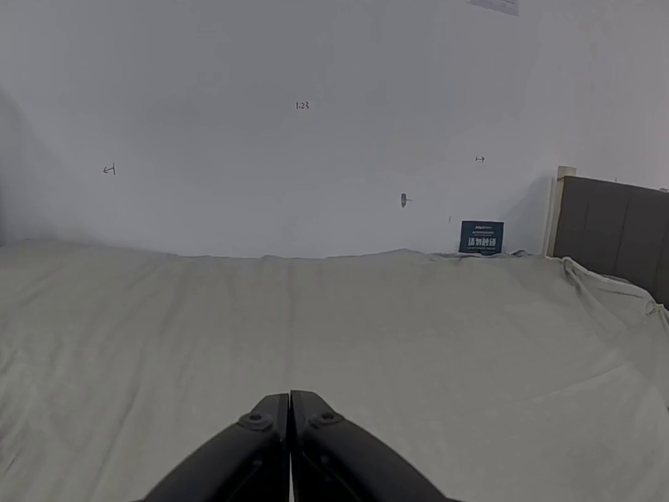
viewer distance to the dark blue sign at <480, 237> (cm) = 114.1
